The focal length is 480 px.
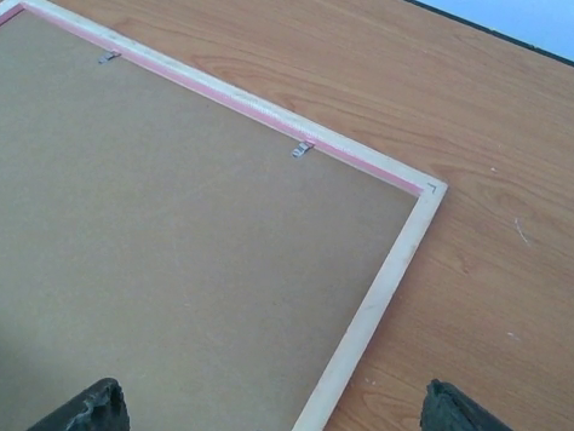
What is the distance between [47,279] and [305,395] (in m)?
0.185

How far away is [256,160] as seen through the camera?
0.373 m

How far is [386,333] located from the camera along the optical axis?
30.9cm

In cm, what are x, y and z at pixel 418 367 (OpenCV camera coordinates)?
(8.3, 9.6, 29.8)

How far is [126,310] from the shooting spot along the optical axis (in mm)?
299

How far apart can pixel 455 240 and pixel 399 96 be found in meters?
0.150

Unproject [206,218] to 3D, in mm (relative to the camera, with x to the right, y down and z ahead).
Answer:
(-58, 2, 341)

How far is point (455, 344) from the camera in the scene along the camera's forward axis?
0.308m

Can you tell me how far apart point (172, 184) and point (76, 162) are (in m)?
0.078

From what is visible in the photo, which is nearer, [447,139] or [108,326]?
[108,326]

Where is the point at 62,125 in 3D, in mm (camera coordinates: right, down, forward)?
(-183, -73, 381)

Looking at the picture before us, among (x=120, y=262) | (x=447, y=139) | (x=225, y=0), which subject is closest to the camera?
(x=120, y=262)

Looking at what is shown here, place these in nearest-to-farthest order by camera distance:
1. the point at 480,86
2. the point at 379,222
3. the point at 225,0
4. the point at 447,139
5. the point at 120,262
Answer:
the point at 120,262, the point at 379,222, the point at 447,139, the point at 480,86, the point at 225,0

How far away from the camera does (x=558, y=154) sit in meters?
0.404

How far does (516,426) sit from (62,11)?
1.676 ft

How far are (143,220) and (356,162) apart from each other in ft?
0.546

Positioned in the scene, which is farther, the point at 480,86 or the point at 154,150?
the point at 480,86

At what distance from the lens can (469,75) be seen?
1.481ft

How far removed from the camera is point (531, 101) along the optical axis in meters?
0.438

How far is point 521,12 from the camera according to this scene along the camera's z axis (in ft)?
1.607

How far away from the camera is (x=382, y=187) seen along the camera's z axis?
36.7cm

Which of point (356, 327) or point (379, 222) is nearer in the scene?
point (356, 327)

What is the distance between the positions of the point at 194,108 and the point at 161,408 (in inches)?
9.50
